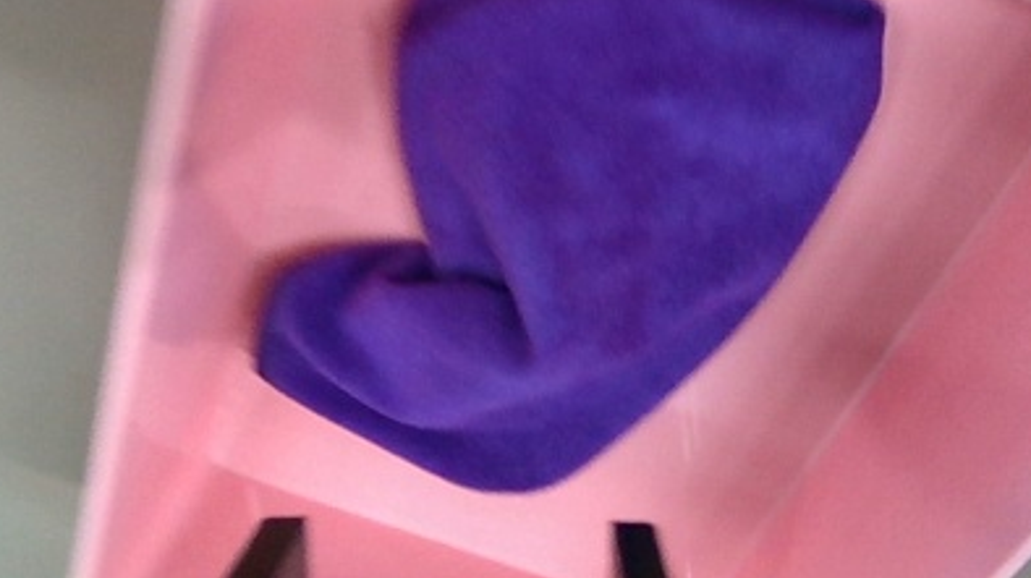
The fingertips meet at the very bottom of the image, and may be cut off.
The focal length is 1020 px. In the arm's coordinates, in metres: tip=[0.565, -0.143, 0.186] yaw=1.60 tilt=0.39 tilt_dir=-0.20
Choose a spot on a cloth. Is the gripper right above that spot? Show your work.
Cloth: pixel (626, 139)
Where the gripper would land: (534, 176)
Offset right in the image: about 0.026 m
Offset up in the image: about 0.008 m
Image right, in the arm's axes = (cos(yaw), sin(yaw)) = (cos(1.60), sin(1.60)) = (-0.029, 1.000)
Image up, in the arm's axes = (-sin(yaw), cos(yaw)) = (-1.000, -0.029)
Move = offset right * image right + offset up * image up = 0.026 * (-0.029, 1.000) + 0.008 * (-1.000, -0.029) = (-0.009, 0.026) m
New position = tip + move = (0.565, -0.143) + (-0.009, 0.026) = (0.556, -0.117) m
Length of the move = sqrt((-0.009)^2 + 0.026^2) = 0.028 m
Lined up (within 0.02 m)? 0.028 >= 0.02, so no
